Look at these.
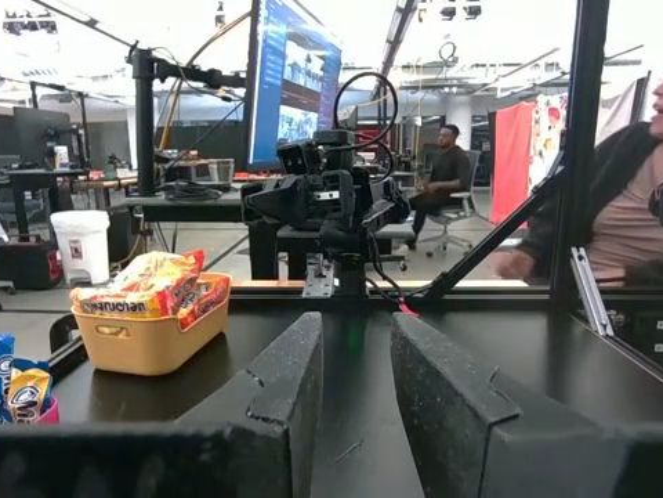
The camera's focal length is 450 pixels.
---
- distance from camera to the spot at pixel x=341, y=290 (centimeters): 76.4
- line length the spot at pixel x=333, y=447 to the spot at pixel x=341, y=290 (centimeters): 38.5
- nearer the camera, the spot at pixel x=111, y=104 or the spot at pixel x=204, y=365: spot at pixel x=204, y=365
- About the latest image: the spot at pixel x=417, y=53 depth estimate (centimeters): 463.0
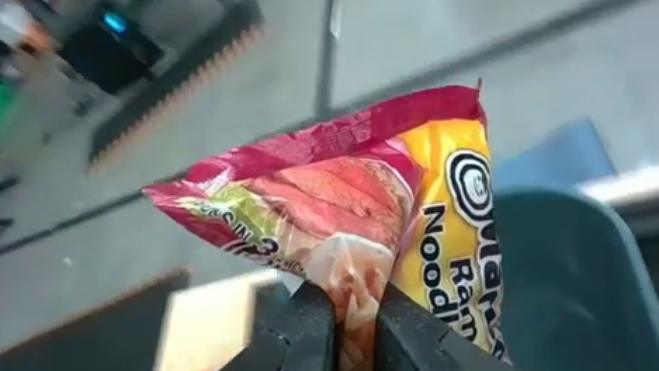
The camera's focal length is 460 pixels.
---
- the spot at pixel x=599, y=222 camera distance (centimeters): 16.8
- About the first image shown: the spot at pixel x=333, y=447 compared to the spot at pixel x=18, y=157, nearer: spot at pixel x=333, y=447
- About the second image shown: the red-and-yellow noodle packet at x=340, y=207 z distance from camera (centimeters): 10.6
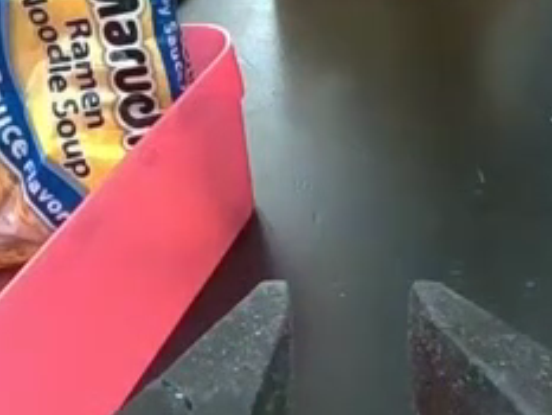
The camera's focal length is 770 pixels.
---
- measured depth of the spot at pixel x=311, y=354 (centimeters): 22.7
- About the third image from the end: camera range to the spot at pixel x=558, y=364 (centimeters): 54.9
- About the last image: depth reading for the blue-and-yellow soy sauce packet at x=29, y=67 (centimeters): 25.2
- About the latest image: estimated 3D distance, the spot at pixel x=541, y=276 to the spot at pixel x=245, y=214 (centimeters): 10.2
